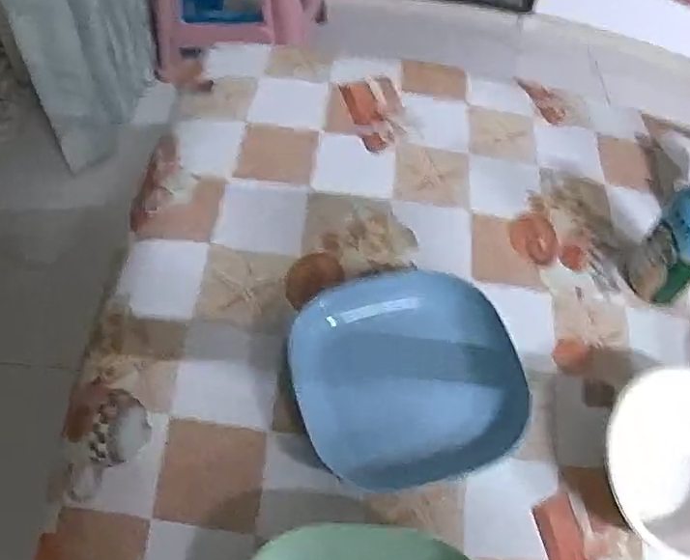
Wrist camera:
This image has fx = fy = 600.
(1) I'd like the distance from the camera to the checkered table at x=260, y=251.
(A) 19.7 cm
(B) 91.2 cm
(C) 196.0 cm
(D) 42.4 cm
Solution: (D) 42.4 cm
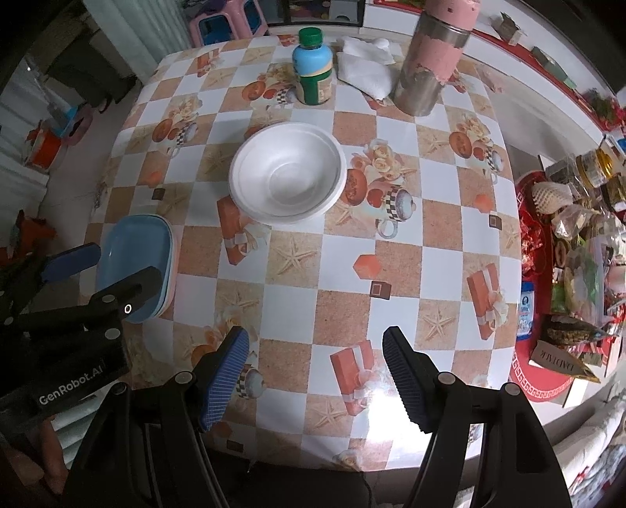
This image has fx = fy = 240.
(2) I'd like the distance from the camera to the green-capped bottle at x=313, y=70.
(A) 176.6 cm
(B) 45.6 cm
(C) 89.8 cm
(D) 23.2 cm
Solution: (D) 23.2 cm
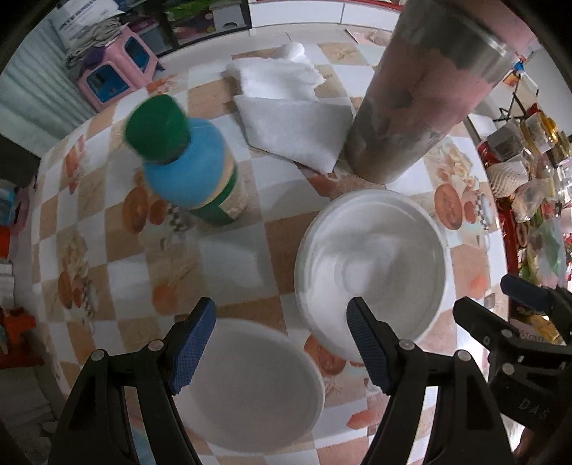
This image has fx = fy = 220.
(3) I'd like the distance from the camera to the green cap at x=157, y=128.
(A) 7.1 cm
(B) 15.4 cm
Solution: (A) 7.1 cm
